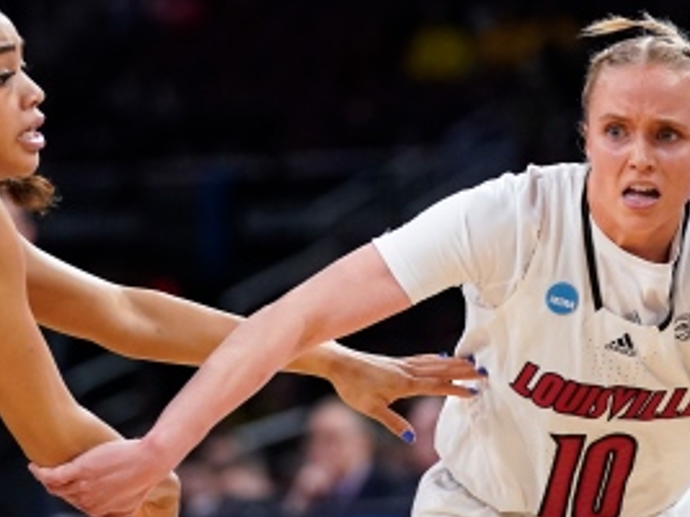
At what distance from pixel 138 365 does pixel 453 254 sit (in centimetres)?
2123

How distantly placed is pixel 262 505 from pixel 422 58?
15.8m

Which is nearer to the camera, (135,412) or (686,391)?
(686,391)

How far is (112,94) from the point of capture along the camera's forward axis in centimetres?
3741

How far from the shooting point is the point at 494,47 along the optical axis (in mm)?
34312

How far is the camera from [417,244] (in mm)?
8879

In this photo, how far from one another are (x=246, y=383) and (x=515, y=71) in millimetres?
24962

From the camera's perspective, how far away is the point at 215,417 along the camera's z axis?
26.9 ft

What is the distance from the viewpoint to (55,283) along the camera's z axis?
867cm

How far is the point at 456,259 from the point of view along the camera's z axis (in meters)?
8.97

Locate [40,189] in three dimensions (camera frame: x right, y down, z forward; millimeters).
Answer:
(-663, -149, 9077)

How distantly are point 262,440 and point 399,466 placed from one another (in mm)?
5112

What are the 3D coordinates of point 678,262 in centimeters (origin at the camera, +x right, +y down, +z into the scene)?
(73, 1, 912)

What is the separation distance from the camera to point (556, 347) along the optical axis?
9.12 metres

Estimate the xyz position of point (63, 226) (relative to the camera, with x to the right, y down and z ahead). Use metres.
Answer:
(-2.18, -0.25, 32.25)

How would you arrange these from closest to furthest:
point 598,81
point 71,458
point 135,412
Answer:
point 71,458
point 598,81
point 135,412

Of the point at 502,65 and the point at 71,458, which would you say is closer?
the point at 71,458

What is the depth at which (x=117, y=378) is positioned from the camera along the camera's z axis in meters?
30.1

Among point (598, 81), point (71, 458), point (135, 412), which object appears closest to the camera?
point (71, 458)

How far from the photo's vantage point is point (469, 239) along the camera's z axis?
9006mm

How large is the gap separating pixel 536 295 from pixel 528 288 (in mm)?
24

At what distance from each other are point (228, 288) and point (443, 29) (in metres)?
4.91
